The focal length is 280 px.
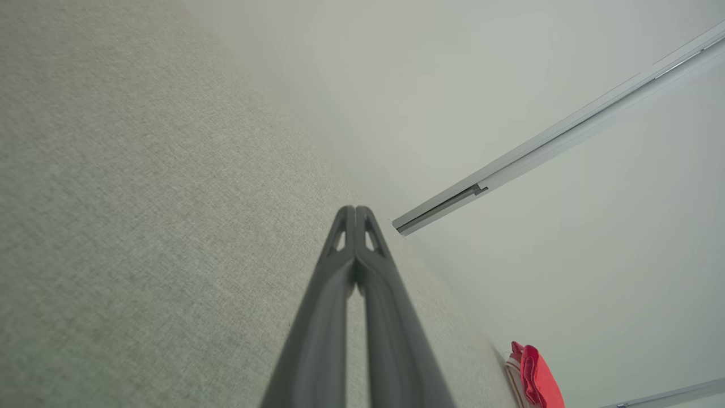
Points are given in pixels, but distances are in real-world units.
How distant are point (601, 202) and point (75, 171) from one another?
93.8cm

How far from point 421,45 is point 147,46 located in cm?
51.6

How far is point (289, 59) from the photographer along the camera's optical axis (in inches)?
25.96

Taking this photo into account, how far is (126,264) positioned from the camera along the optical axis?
0.482 feet

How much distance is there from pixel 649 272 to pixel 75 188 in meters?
1.17

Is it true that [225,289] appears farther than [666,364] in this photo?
No

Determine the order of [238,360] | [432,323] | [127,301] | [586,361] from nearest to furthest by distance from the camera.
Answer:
[127,301]
[238,360]
[432,323]
[586,361]

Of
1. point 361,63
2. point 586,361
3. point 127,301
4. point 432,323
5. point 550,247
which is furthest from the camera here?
point 586,361

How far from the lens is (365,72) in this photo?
2.117ft

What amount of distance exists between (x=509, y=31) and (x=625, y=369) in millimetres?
1206

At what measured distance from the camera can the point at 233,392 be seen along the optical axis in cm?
15.3

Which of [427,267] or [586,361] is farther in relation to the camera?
[586,361]

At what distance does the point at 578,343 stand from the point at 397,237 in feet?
2.99

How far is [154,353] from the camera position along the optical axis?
13.6 cm

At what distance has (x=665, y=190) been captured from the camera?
64.9 centimetres

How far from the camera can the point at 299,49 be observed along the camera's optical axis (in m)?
0.65

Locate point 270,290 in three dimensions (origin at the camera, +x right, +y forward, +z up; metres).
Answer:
(-0.070, 0.207, -0.073)

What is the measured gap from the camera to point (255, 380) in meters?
0.17

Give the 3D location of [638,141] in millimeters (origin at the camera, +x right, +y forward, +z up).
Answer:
(629, 614, 119)

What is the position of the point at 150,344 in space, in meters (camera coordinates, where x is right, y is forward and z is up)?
(-0.109, 0.137, -0.077)

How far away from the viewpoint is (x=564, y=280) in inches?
32.03

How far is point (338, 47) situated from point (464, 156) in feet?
1.31

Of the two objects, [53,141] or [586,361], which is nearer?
[53,141]
